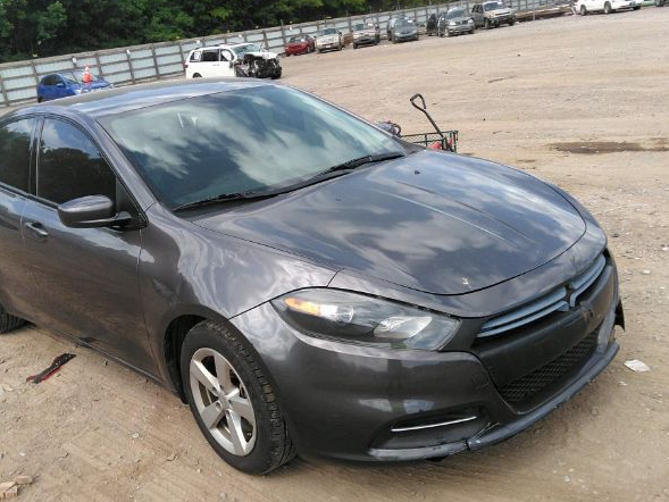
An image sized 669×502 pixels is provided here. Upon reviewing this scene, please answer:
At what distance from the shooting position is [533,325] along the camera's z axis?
287cm

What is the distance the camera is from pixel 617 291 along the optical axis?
3.49m

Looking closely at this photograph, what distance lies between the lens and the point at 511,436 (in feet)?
9.13

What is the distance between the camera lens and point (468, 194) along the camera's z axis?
355 cm

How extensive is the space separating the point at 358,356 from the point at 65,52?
5483 cm

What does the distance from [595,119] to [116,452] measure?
9.34 meters

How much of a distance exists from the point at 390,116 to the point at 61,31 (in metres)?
45.2

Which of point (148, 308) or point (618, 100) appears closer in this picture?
point (148, 308)

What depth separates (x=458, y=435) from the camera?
276 cm

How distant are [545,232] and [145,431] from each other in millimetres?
2256

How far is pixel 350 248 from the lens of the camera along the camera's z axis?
2.99 meters

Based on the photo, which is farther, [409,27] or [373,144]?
[409,27]

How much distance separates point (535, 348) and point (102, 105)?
107 inches

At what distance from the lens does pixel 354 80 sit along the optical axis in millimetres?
23215

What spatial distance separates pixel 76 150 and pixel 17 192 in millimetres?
724

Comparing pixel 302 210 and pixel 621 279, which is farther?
pixel 621 279

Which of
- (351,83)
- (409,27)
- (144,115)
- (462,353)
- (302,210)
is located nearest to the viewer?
(462,353)

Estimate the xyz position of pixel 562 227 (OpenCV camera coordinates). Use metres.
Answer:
(1.05, -0.10, 3.37)

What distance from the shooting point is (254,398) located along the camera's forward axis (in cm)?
292

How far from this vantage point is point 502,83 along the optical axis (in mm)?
16701

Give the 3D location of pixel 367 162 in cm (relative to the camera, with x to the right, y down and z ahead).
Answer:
(18, -48, 399)

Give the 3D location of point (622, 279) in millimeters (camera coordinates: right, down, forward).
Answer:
(1913, 198, 4867)

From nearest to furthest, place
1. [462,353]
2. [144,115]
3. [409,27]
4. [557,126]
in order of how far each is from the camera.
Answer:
[462,353], [144,115], [557,126], [409,27]
